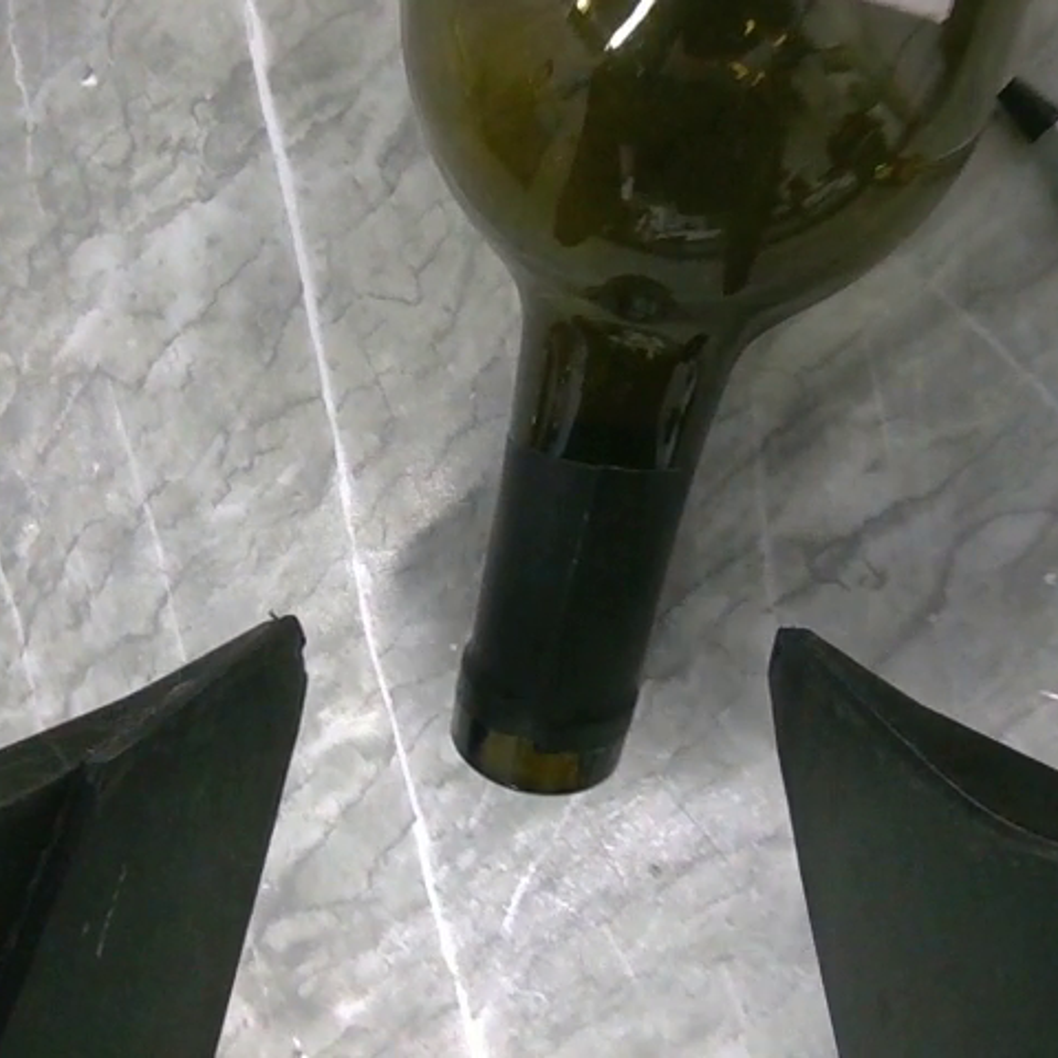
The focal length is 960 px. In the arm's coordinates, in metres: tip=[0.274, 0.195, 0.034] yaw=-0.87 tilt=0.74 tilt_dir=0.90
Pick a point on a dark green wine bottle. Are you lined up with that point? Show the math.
Dark green wine bottle: pixel (699, 153)
Spot straight below the gripper: (533, 644)
Offset right in the picture ≈ 0.026 m
Offset up in the picture ≈ 0.065 m
Picture right, in the arm's axes = (cos(yaw), sin(yaw)) = (cos(-0.87), sin(-0.87)) = (0.645, -0.764)
Picture up, in the arm's axes = (-sin(yaw), cos(yaw)) = (0.764, 0.645)
Move = offset right * picture right + offset up * picture up = 0.026 * (0.645, -0.764) + 0.065 * (0.764, 0.645) = (0.066, 0.022) m
New position = tip + move = (0.274, 0.195) + (0.066, 0.022) = (0.340, 0.217) m
Length of the move = sqrt(0.066^2 + 0.022^2) = 0.070 m
Lined up (within 0.02 m)? 0.070 >= 0.02, so no
